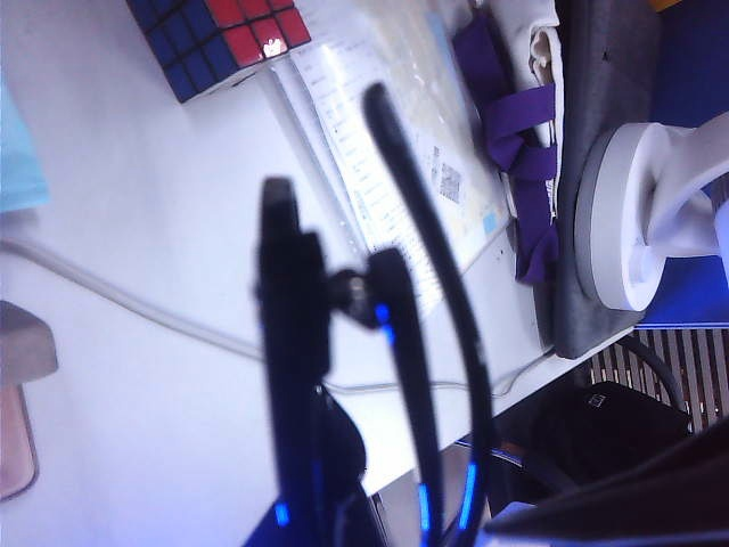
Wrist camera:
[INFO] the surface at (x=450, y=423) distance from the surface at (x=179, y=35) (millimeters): 347
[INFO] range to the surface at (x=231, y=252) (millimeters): 304
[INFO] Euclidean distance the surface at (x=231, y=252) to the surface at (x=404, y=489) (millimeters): 1281
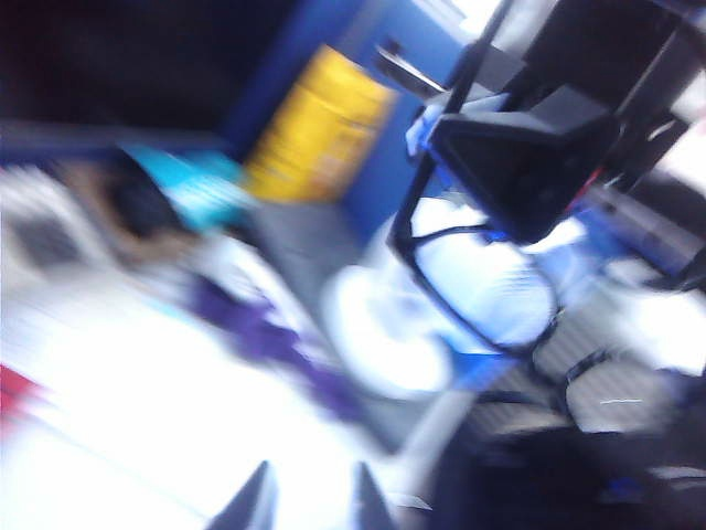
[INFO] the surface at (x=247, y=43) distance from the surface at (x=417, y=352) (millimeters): 455
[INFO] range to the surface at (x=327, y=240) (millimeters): 825
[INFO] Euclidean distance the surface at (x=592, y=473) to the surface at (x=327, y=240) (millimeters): 780
